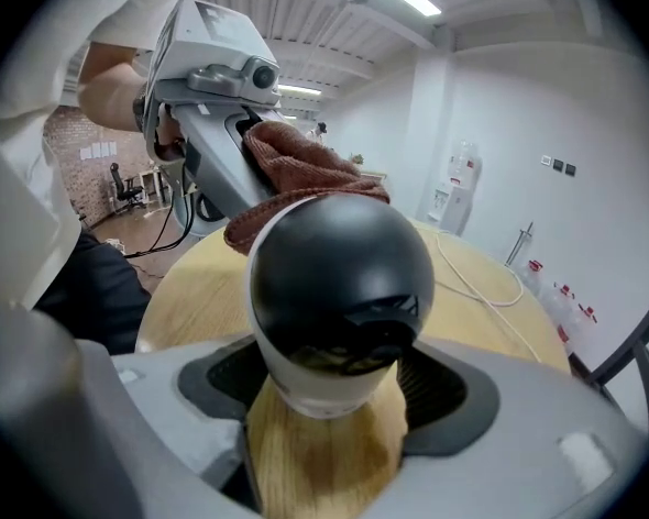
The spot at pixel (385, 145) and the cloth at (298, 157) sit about 118.4 inches from each other.
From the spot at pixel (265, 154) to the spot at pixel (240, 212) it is 1.3 inches.
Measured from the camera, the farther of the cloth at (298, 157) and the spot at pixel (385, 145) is the spot at pixel (385, 145).
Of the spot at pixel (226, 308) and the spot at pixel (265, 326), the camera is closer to the spot at pixel (265, 326).
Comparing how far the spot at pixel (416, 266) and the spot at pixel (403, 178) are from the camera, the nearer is the spot at pixel (416, 266).
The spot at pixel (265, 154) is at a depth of 3.0 inches.
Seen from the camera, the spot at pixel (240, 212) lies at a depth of 3.3 inches.
